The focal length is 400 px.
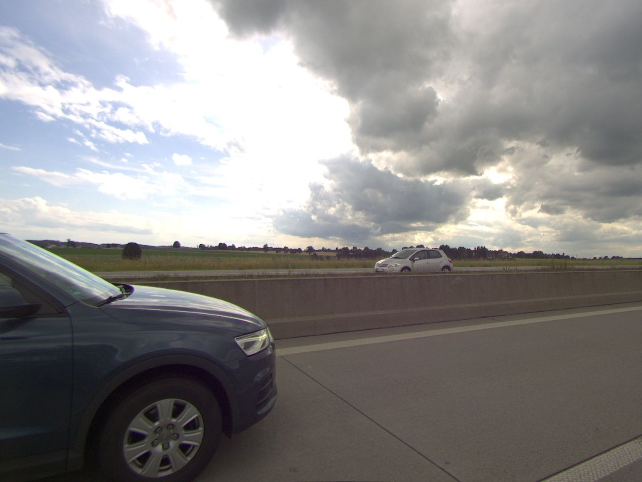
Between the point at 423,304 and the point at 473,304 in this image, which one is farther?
the point at 473,304

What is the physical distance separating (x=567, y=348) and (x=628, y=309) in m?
5.34

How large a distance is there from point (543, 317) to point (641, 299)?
564 centimetres

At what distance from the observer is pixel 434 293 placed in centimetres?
786

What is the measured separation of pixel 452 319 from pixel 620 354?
2878 millimetres

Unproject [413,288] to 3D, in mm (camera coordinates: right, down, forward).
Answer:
(1935, 906, 7649)

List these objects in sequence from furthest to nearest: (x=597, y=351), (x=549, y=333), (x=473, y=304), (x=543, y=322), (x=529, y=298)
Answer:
(x=529, y=298), (x=473, y=304), (x=543, y=322), (x=549, y=333), (x=597, y=351)

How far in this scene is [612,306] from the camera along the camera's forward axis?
9.55 metres

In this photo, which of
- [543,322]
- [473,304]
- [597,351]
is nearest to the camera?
[597,351]

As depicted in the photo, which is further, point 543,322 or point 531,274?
point 531,274

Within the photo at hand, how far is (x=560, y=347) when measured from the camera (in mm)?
5632

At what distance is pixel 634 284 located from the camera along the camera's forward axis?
37.8ft

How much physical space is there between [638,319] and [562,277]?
87.8 inches

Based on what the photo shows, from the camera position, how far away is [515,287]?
8.97 metres

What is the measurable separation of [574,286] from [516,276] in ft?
7.67

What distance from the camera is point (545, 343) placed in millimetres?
5863

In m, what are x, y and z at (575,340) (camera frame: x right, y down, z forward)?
(4.18, 1.53, 6.02)

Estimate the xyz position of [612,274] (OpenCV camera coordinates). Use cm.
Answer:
(879, 96, 1104)

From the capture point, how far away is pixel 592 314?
838cm

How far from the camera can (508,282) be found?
8908 mm

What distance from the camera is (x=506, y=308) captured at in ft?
28.5

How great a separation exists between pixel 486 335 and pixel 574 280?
567cm

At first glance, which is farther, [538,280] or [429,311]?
[538,280]
